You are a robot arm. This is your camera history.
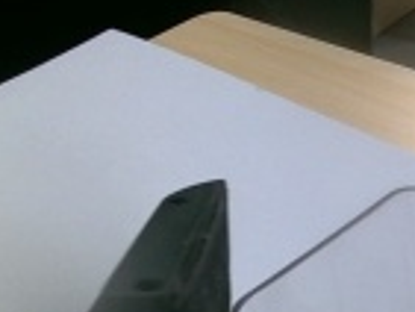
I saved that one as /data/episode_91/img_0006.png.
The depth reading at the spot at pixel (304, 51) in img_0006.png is 0.495 metres.
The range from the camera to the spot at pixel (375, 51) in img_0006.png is 1.772 metres.
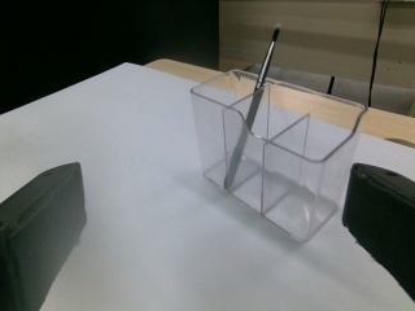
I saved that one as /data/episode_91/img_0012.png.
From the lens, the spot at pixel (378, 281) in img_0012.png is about 0.204 metres away.
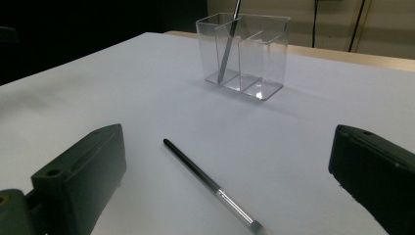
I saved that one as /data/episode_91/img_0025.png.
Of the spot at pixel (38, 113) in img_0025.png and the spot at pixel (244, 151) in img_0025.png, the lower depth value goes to the spot at pixel (244, 151) in img_0025.png.
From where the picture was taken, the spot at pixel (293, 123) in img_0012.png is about 0.228 metres away.
